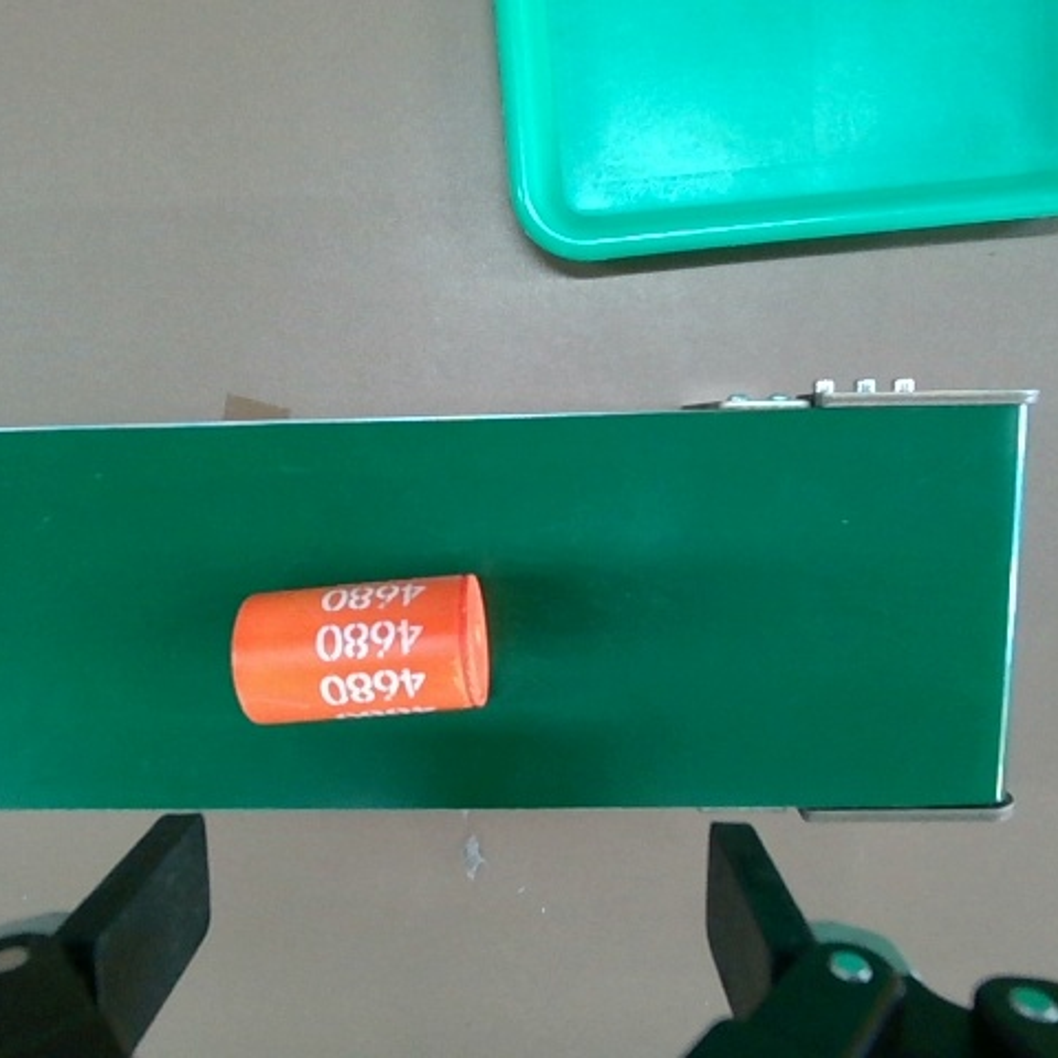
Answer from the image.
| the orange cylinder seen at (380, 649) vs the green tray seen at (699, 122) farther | the green tray |
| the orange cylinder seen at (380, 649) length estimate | 0.080 m |
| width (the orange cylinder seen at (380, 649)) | 0.041 m |
